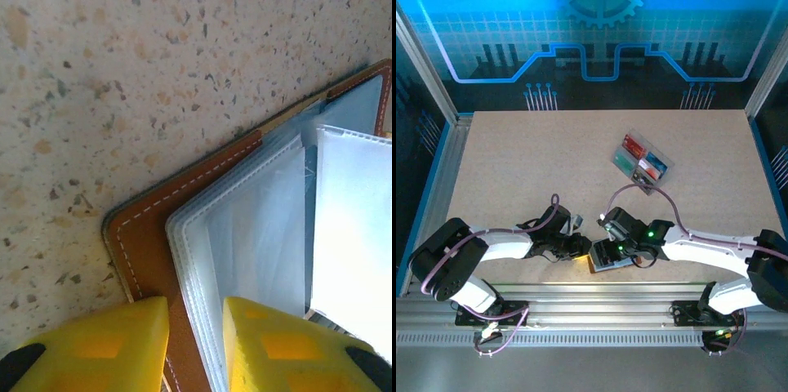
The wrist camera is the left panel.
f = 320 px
I need to know which is nearer the camera, the spot at pixel x=182, y=61 or the spot at pixel x=369, y=73.
a) the spot at pixel x=369, y=73
b) the spot at pixel x=182, y=61
Answer: b
Along the viewing direction, how far away is the spot at pixel x=110, y=111?
a) 6.7 cm
b) 22.0 cm
c) 3.7 cm
d) 12.1 cm
Answer: a
What's the distance to the brown leather card holder located at x=142, y=237 from the camera position?
a) 7.9 cm
b) 12.5 cm
Answer: a
